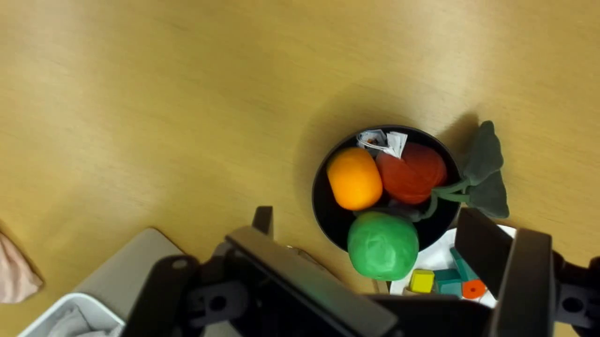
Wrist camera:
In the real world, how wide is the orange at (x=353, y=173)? 5.5 cm
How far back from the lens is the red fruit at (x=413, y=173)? 37.2 cm
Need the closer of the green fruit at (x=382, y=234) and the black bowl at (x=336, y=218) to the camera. the green fruit
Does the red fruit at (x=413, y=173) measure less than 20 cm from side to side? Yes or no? yes
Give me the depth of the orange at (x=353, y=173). 38.0 cm
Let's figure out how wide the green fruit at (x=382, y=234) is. 7.3 cm
